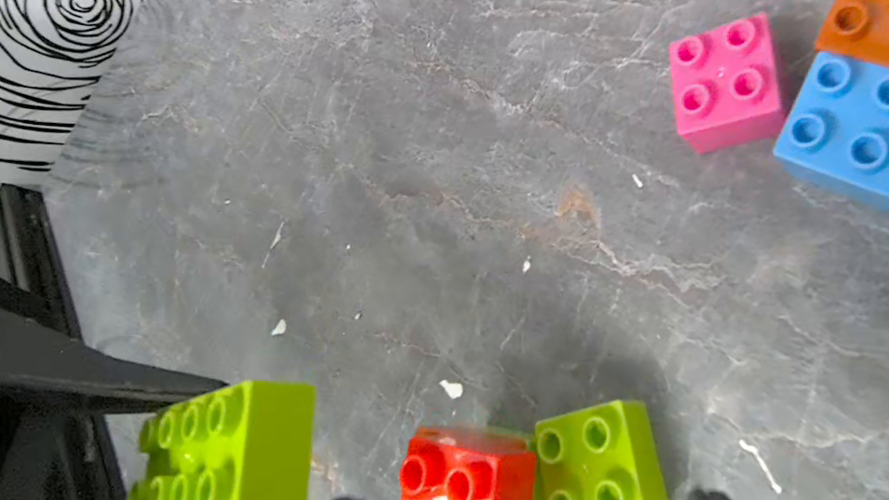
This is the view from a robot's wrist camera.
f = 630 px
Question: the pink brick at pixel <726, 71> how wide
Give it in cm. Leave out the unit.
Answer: 3.1

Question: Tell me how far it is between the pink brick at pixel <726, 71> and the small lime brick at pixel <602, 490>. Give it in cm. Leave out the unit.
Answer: 12.2

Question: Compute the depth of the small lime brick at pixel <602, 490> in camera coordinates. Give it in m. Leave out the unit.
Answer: 0.178

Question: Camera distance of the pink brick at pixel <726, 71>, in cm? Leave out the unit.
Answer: 19.5

